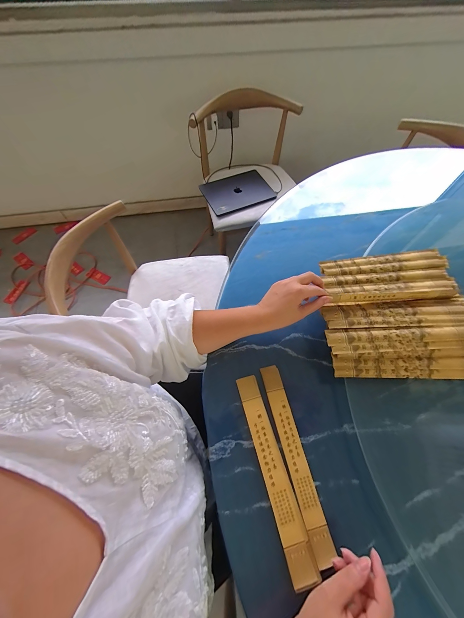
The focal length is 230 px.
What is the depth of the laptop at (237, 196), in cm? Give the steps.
Edge pixels: (206, 201), (268, 184)
Real size ≈ 31.1 cm
Size in the image = √((268 − 206)² + (201 − 184)²) = 64 px
Distance = focal length × real size ÷ size in the image = 230 × 31.1 ÷ 64 = 111.8 cm
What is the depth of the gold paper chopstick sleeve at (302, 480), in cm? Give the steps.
Edge pixels: (267, 367), (329, 568)
Real size ≈ 33.5 cm
Size in the image = √((329 − 267)² + (568 − 367)²) = 210 px
Distance = focal length × real size ÷ size in the image = 230 × 33.5 ÷ 210 = 36.7 cm
